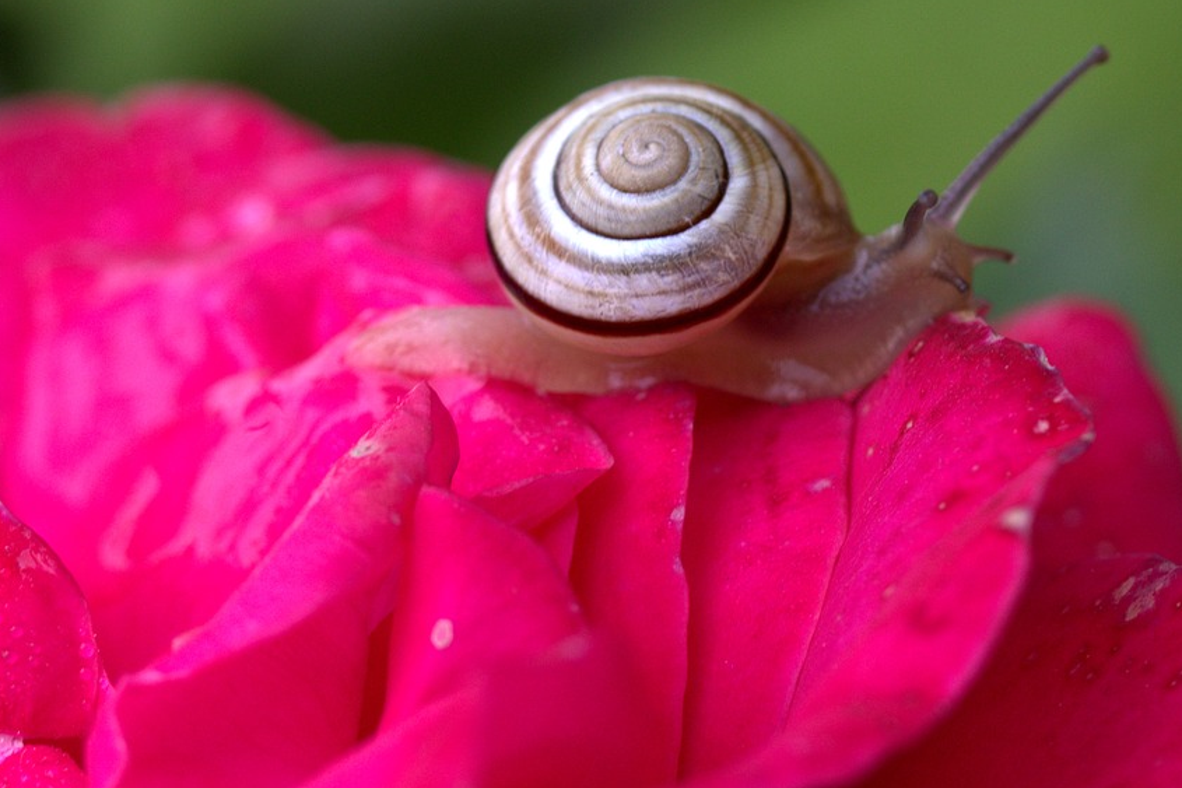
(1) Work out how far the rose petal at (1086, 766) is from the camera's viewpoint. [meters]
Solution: 0.142 meters.
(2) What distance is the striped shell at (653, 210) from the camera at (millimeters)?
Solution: 163 millimeters.
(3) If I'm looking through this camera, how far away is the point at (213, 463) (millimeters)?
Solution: 154 millimeters.
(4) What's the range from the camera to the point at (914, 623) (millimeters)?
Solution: 132 millimeters.
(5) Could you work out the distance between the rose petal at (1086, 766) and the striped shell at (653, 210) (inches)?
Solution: 1.7 inches.
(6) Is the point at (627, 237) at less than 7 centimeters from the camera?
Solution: No.
